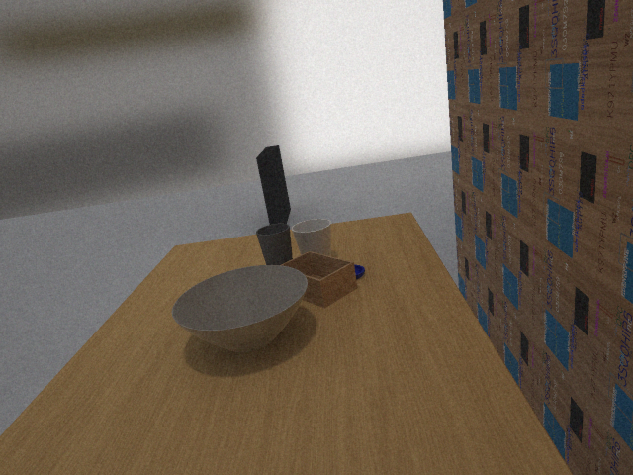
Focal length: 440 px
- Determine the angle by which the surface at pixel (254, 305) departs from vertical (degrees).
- approx. 43 degrees
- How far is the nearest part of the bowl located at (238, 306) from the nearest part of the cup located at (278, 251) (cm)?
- approx. 7.7 cm
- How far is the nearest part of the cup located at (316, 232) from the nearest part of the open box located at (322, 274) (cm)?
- approx. 3.1 cm
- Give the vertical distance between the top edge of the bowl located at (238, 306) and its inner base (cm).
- approx. 7.9 cm
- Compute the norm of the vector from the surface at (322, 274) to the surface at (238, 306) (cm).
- approx. 19.5 cm
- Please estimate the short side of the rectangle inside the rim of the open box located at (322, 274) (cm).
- approx. 8.0 cm
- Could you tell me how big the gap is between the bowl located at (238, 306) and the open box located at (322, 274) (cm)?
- approx. 3.6 cm
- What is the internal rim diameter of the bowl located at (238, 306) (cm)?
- approx. 21.3 cm
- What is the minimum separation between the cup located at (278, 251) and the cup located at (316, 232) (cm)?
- approx. 2.7 cm
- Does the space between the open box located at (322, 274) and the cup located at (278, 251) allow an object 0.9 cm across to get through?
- yes
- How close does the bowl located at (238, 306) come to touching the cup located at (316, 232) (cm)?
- approx. 15.5 cm
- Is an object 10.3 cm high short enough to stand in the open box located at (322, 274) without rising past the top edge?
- no
